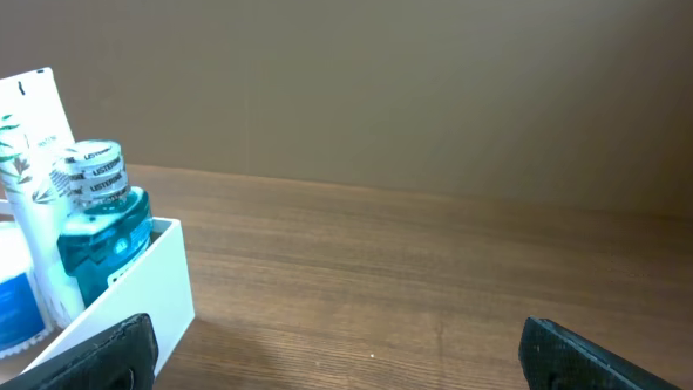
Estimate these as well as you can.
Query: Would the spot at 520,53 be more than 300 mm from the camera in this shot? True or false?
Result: True
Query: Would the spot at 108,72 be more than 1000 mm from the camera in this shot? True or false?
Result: False
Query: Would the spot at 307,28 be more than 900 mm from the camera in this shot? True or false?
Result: False
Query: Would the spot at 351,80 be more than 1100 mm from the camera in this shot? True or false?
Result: False
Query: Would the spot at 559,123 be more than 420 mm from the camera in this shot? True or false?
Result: True
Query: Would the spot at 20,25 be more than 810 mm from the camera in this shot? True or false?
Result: False
